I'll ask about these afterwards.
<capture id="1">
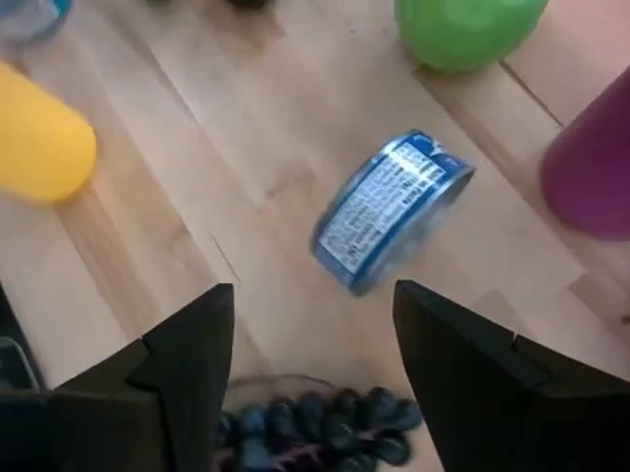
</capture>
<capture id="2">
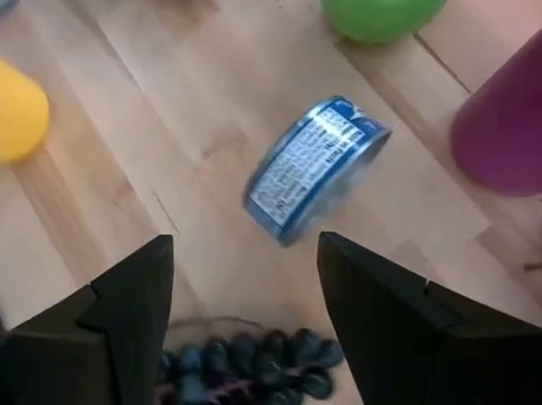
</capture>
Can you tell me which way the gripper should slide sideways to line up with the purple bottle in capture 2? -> Right.
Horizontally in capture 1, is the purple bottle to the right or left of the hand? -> Right.
